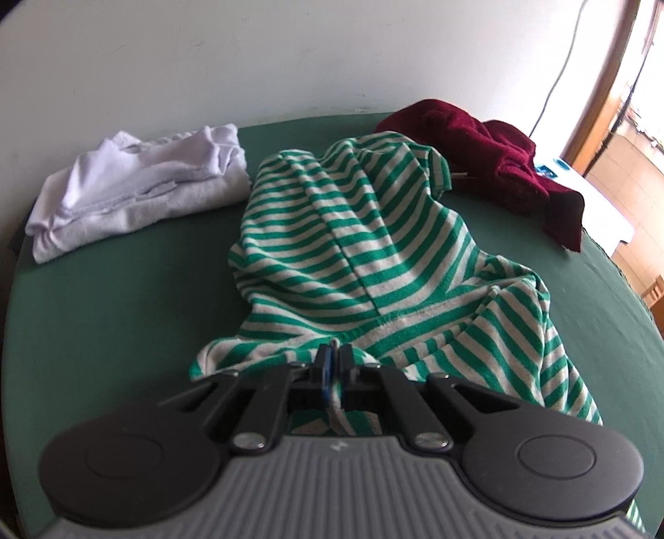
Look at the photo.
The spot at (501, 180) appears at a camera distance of 0.351 m.
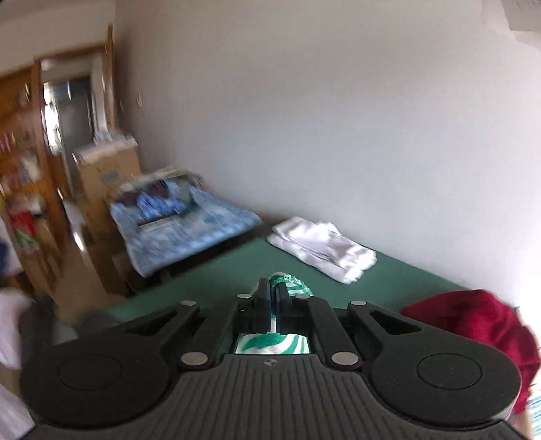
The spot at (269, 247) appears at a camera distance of 0.694 m.
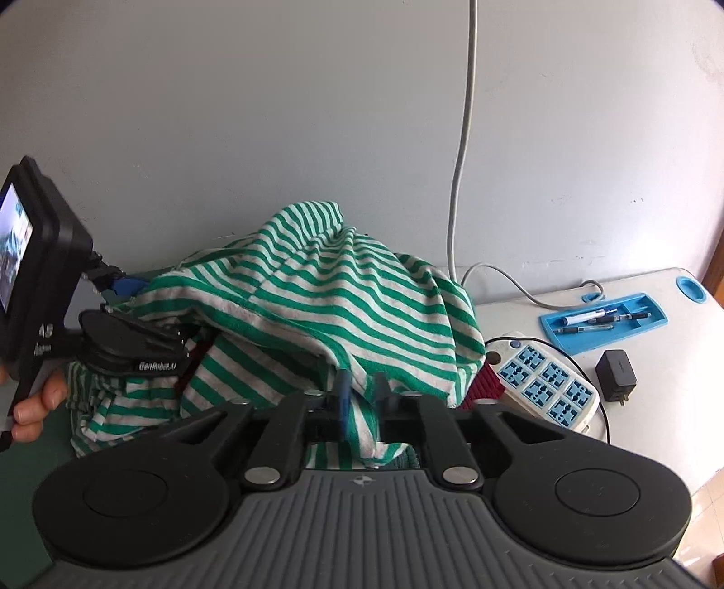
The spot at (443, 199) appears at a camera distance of 0.466 m.
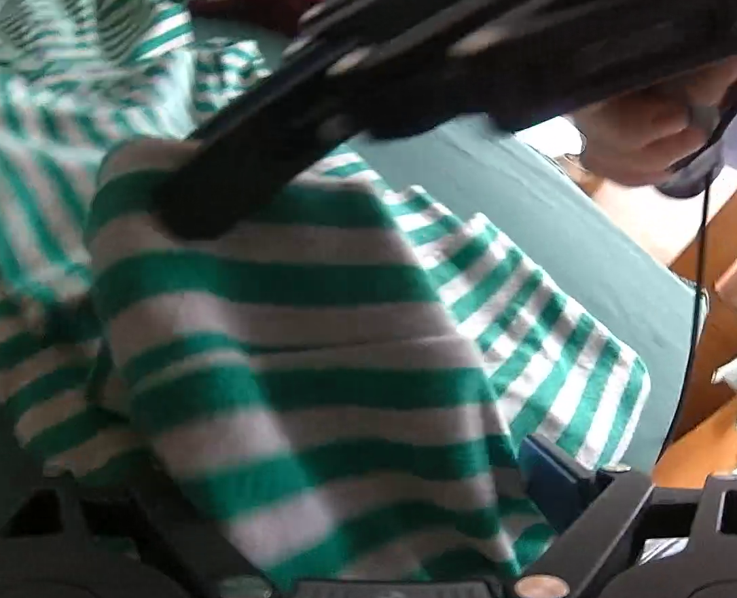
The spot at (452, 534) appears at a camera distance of 0.132 m.
